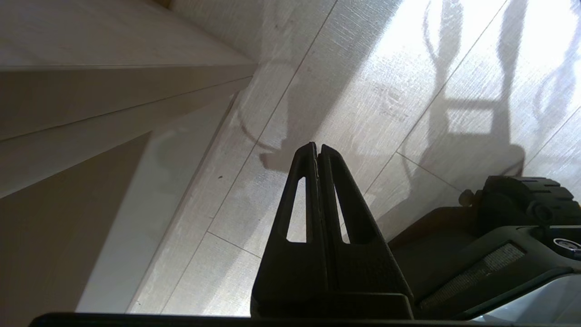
### From where the camera sits, does the spot at pixel <457, 263> lie nearer than the spot at pixel <47, 251>? Answer in JSON.
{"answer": true}

### depth from camera for the spot at pixel <179, 16>
(in mm) Answer in JSON.
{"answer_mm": 399}

### Quick one: depth of the spot at pixel <471, 91>? (in mm) Answer in JSON.
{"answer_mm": 433}

### What is the depth value of the spot at pixel <473, 77>? (in mm) Answer in JSON.
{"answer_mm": 426}

